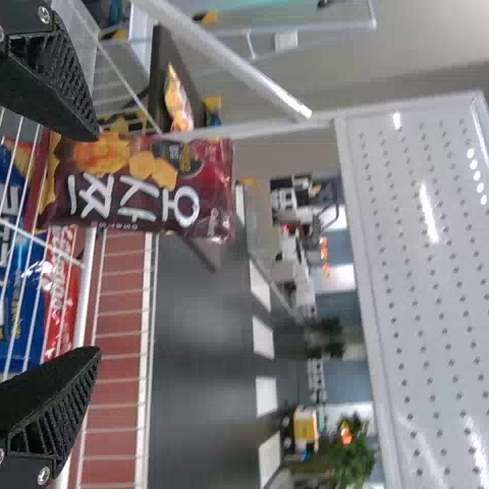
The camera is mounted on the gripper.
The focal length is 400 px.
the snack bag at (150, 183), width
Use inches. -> ~4.8in.
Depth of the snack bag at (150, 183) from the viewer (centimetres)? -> ~48.3cm.
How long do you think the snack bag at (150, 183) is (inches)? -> ~8.9in.
